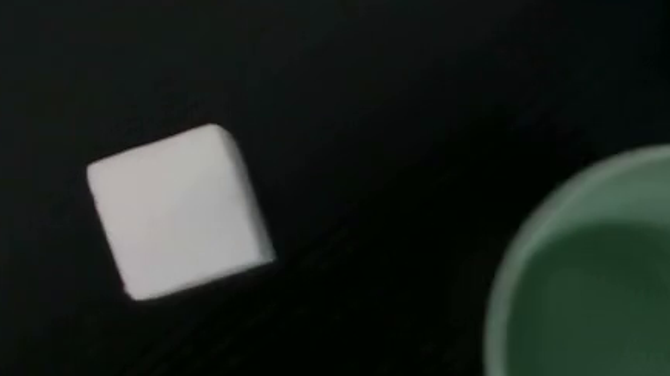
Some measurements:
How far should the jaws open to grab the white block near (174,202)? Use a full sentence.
To fit around the white block near (174,202), the fingers should spread 1.5 in.
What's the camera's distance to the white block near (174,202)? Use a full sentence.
The estimated depth of the white block near (174,202) from the camera is 9.4 in.
